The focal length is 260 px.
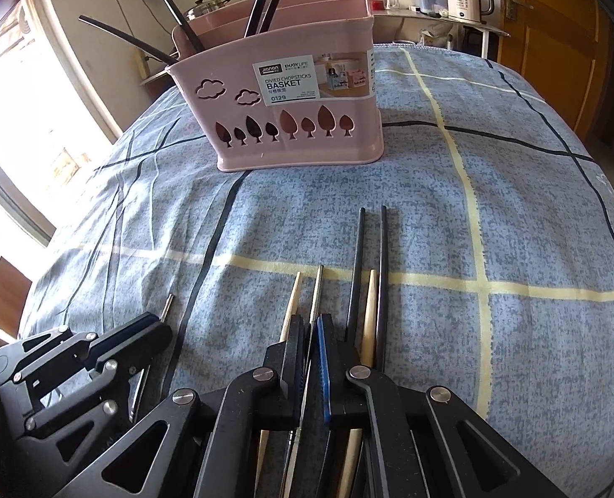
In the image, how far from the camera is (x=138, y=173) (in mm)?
261

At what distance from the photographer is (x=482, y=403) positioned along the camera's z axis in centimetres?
8.4

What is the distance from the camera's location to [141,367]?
11.1 centimetres

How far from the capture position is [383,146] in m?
0.19

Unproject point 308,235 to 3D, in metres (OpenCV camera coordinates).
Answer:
(0.001, -0.008, 0.157)

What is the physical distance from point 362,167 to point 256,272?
10.4 cm

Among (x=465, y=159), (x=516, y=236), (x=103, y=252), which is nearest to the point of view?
(x=516, y=236)

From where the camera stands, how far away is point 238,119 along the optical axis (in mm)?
173

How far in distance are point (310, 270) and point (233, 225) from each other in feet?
0.22

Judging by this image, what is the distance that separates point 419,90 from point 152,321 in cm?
34.0

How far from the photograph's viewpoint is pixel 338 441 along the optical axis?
0.09 meters

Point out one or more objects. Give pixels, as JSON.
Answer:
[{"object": "wooden door", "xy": [552, 40]}]

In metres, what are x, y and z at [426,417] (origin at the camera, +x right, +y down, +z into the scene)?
(0.036, 0.051, 0.060)

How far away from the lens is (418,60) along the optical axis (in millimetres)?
299

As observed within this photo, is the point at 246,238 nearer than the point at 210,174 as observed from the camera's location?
Yes

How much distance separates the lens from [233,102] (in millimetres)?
158

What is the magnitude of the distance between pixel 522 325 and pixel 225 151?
9.69 inches

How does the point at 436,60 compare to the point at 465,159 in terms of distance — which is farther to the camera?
the point at 436,60
